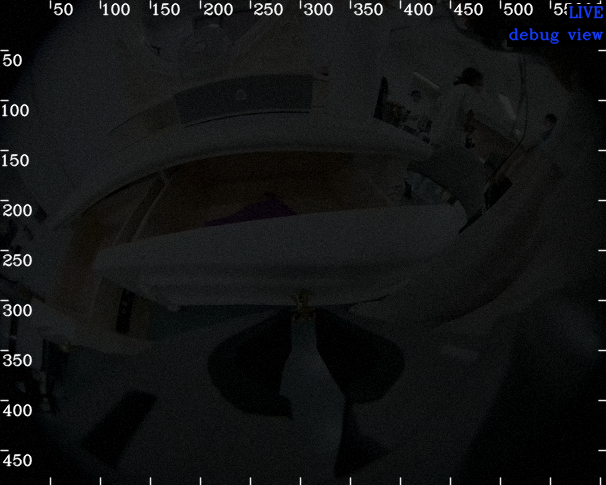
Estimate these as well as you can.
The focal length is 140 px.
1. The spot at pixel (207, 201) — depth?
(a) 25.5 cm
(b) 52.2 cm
a
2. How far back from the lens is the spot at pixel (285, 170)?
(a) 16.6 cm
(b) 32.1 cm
b
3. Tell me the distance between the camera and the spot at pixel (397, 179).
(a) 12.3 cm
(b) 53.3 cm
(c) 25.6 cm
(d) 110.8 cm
c
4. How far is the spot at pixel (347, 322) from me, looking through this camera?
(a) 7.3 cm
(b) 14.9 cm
a
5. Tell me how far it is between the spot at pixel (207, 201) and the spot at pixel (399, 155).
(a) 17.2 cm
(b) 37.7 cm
b
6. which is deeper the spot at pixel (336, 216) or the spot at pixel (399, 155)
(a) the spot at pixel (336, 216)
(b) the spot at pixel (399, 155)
b
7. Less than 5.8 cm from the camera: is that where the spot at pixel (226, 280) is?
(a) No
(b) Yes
a
